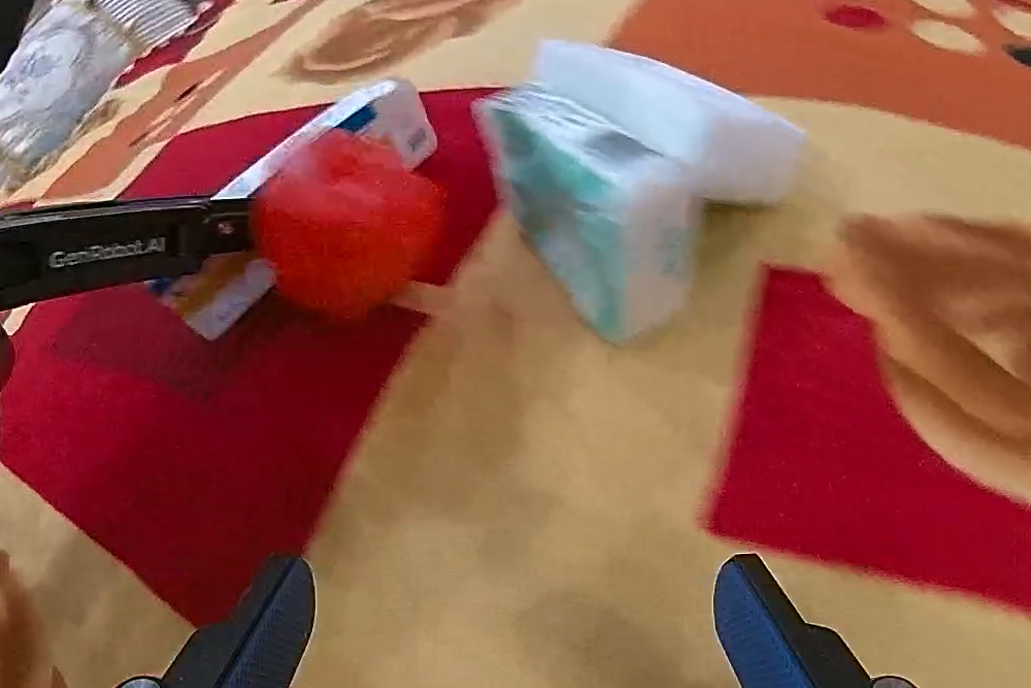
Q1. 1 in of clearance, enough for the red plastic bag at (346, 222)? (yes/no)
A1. no

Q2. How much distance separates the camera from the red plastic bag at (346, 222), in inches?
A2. Close to 7.1 in.

